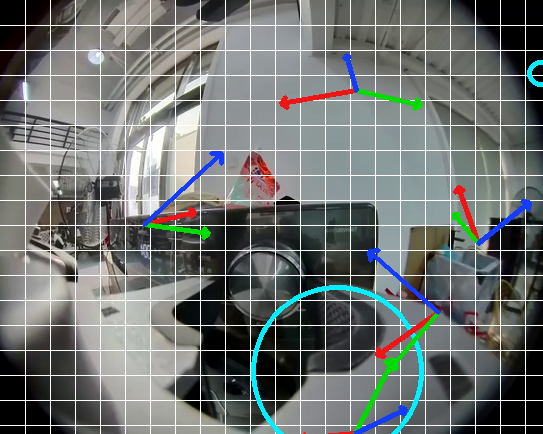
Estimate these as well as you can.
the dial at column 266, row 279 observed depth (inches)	3.2
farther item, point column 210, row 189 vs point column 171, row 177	point column 171, row 177
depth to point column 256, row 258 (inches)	3.3
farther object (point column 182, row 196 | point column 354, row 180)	point column 354, row 180
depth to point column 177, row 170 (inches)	58.2
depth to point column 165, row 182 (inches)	61.0
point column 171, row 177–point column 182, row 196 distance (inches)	63.8
